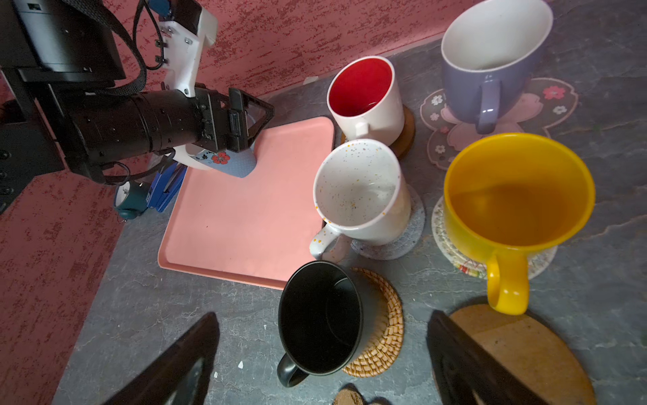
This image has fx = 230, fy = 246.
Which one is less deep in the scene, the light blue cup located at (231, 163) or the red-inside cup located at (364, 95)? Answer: the red-inside cup
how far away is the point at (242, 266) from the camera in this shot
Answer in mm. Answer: about 375 mm
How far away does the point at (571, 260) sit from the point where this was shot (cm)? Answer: about 21 cm
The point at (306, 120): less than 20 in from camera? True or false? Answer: true
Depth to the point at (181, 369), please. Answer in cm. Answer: about 7 cm
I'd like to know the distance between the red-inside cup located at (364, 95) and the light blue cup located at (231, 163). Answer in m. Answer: about 0.24 m
